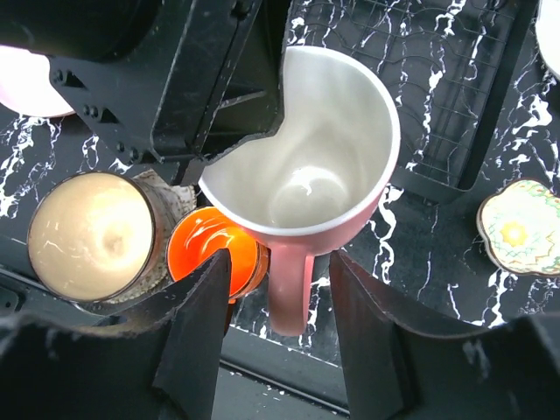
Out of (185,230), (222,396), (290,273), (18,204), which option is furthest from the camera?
(18,204)

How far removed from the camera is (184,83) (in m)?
0.080

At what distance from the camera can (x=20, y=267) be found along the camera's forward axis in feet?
1.355

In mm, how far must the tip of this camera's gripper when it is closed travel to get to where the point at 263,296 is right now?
245

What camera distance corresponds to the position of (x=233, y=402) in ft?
1.180

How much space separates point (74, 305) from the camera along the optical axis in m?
0.393

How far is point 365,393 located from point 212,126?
0.099 metres

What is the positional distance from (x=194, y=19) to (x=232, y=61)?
0.021m

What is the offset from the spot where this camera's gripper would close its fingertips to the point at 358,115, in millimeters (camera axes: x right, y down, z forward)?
(36, -64, 6)

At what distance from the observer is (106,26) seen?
0.233 feet

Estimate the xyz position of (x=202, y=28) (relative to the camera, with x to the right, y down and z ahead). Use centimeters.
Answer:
(-1.8, -4.0, 7.4)

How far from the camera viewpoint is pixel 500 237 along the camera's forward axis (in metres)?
0.367

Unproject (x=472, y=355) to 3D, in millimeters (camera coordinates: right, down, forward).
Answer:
(24, 18, 43)

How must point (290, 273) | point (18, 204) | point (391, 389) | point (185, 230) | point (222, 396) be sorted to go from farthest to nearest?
point (18, 204) > point (222, 396) > point (185, 230) > point (290, 273) > point (391, 389)

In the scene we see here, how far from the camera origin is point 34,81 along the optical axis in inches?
17.87

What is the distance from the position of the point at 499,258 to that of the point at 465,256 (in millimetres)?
42

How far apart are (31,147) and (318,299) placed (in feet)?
1.354

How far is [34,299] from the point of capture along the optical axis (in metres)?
0.400

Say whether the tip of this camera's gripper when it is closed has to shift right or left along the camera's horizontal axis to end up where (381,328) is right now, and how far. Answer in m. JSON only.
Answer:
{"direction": "right", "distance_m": 0.022}

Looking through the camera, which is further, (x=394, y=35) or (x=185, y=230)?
(x=394, y=35)

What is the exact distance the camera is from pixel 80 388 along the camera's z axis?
4.5 centimetres

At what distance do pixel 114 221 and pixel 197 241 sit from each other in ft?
0.348

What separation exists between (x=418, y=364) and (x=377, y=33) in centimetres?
47.1

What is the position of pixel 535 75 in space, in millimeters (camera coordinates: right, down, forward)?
(303, -167, 408)

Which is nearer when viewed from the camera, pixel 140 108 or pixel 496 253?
pixel 140 108

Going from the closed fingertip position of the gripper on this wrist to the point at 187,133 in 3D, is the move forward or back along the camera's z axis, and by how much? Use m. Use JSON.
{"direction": "back", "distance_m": 0.055}
